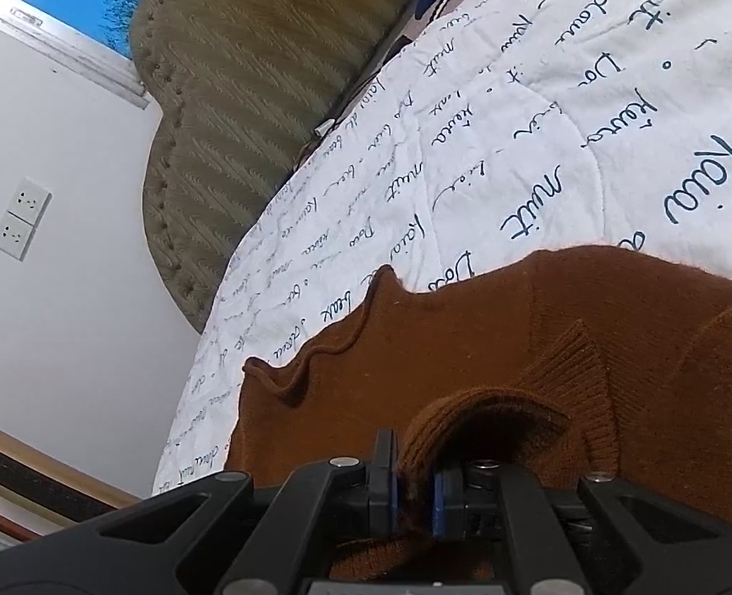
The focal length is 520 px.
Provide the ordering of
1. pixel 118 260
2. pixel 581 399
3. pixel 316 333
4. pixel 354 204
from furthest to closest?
pixel 118 260
pixel 354 204
pixel 316 333
pixel 581 399

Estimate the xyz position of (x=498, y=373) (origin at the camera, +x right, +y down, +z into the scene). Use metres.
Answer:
(0.051, 0.029, 0.197)

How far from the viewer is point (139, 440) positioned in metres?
1.17

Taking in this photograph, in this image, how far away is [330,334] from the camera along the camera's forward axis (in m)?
0.36

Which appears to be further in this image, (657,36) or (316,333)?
(316,333)

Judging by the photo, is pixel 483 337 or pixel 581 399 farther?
pixel 483 337

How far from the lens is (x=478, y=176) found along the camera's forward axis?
29.7cm

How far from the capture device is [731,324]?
102 millimetres

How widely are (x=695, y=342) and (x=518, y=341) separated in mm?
89

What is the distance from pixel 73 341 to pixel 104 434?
0.24 metres

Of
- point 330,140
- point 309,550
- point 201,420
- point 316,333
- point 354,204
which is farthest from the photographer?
point 330,140

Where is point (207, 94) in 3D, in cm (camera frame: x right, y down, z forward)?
(-36.2, -45.6, 107.8)

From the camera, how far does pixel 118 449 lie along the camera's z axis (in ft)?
3.79

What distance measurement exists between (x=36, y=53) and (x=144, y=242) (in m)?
0.57

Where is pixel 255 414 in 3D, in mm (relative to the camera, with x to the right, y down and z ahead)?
(-82, 85, 373)

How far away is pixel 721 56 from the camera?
158mm

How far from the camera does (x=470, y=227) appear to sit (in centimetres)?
28.1

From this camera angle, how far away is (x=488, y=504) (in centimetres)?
9.3

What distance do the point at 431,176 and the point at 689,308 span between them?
0.24m

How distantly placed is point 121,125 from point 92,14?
12.78 inches

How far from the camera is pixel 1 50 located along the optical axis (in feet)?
3.10

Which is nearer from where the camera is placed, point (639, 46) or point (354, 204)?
point (639, 46)

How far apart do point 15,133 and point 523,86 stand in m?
1.19
